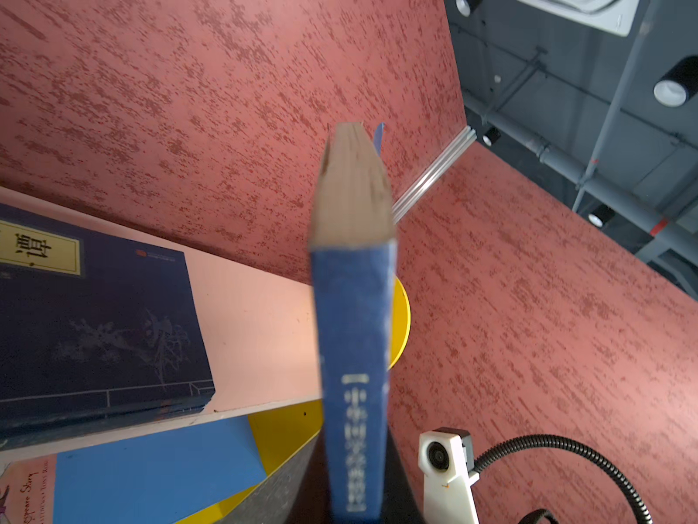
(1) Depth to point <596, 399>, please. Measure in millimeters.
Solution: around 660mm
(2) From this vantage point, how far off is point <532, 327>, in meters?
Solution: around 0.746m
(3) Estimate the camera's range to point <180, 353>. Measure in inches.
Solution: around 8.7in
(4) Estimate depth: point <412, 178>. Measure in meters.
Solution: around 0.925m
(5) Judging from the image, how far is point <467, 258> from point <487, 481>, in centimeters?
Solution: around 53.5cm
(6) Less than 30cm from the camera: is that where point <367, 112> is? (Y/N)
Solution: N
